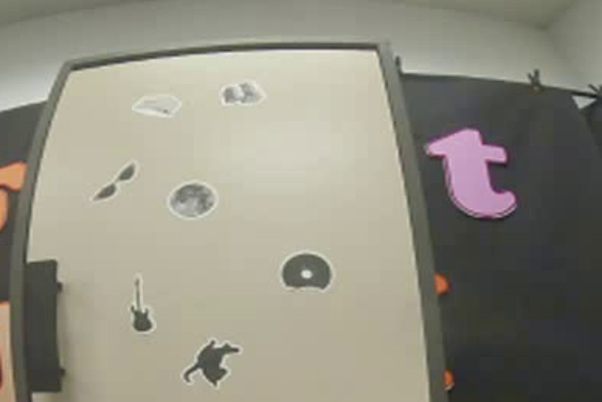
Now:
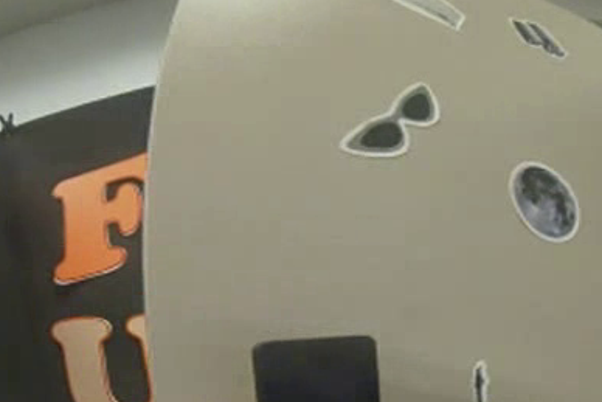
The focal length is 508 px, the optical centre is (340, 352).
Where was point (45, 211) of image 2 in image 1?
out of view
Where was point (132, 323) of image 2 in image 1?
out of view
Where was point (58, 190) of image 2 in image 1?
out of view
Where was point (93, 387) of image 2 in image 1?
out of view
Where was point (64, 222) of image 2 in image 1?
out of view
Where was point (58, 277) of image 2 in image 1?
out of view
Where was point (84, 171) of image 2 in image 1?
out of view
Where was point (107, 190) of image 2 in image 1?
out of view
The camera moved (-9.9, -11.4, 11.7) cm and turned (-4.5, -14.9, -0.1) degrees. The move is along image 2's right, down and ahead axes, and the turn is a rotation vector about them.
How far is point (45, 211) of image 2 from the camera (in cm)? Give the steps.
In image 1: out of view, so can't triangulate
Depth by eye: about 105.5 cm
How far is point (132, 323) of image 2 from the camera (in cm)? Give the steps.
In image 1: out of view, so can't triangulate
Depth by eye: about 99.4 cm
